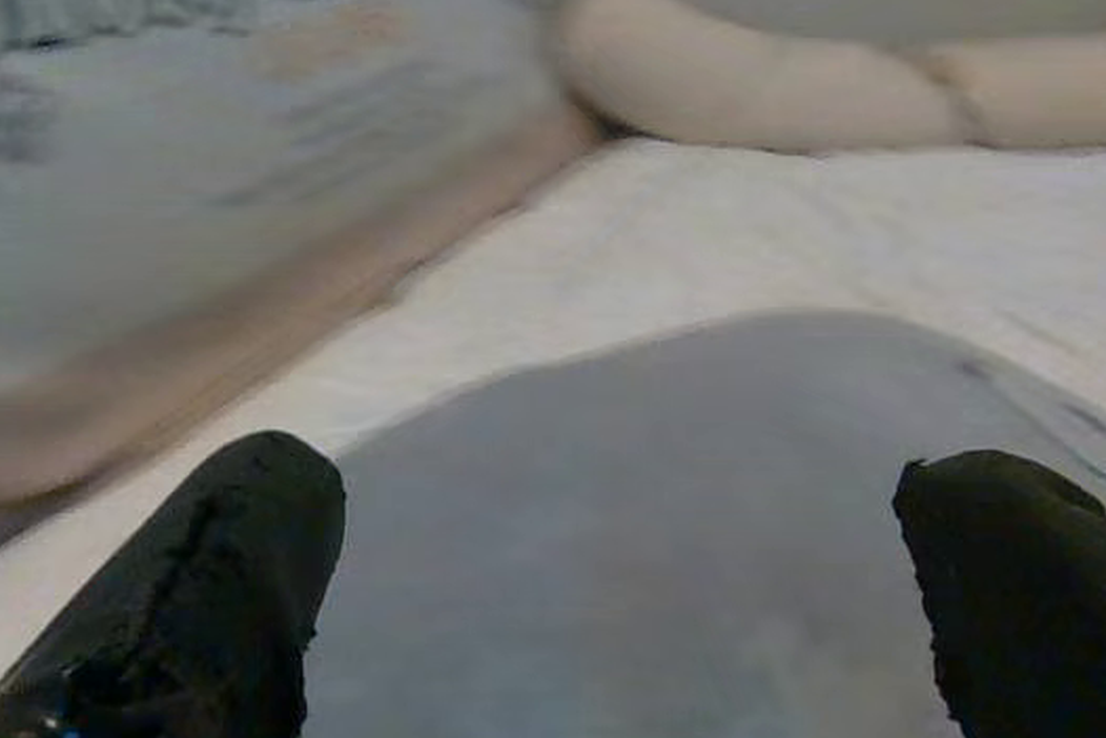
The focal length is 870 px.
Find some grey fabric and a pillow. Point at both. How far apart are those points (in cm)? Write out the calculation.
Grey fabric: at (617, 661), depth ≈ 21.9 cm
Pillow: at (879, 97), depth ≈ 93.8 cm
Difference in the image plane ≈ 53.1 cm
Depth difference = 93.8 - 21.9 = 71.9 cm
Distance = √(difference in the image plane² + depth difference²) = √(53.1² + 71.9²) = 89.4 cm
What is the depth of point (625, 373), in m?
0.320
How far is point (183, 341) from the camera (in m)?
0.599
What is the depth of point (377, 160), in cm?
75.4
